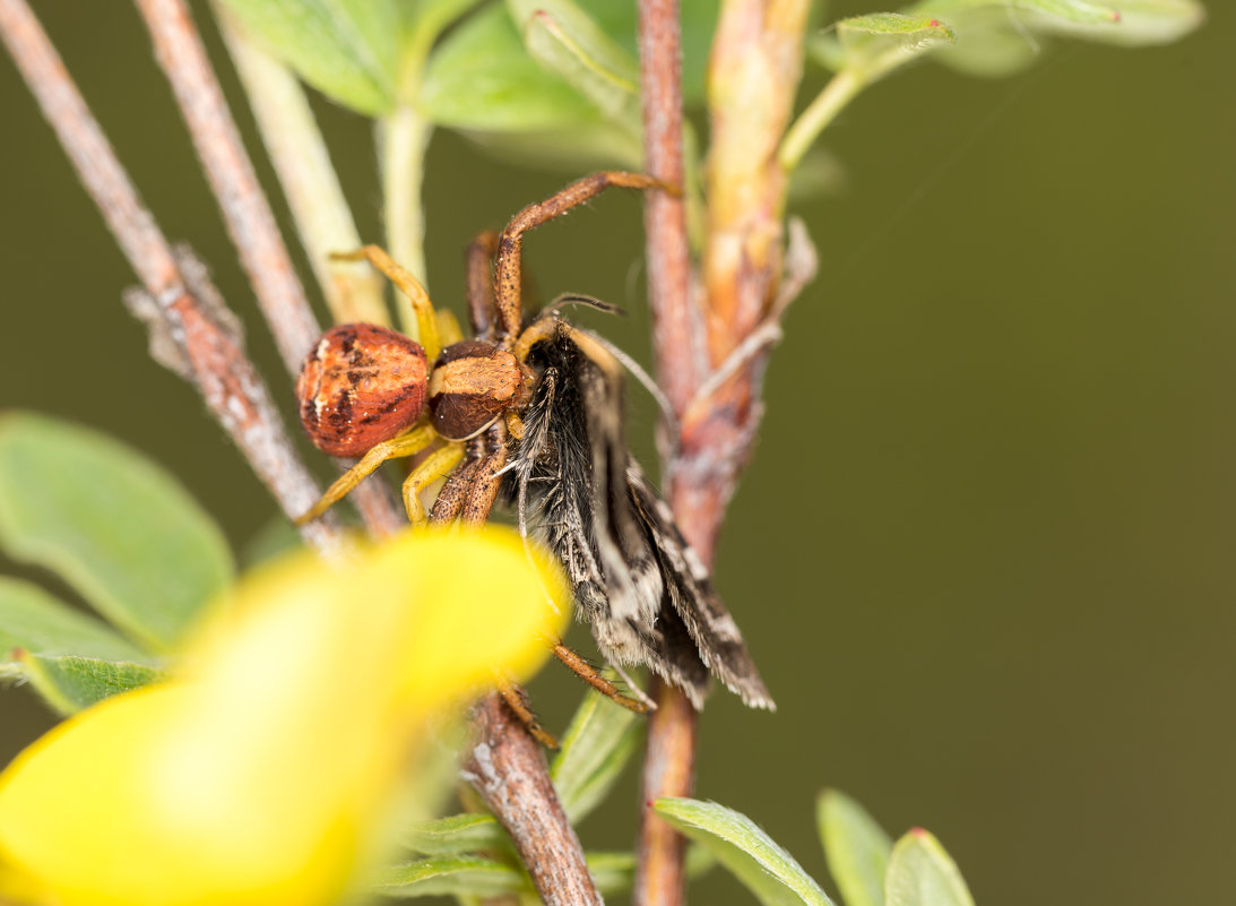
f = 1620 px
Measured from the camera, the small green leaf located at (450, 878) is 0.05 metres away.
